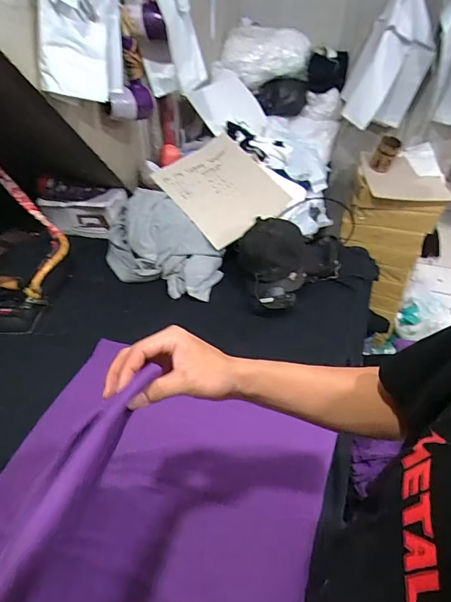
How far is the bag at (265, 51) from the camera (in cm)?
146.0
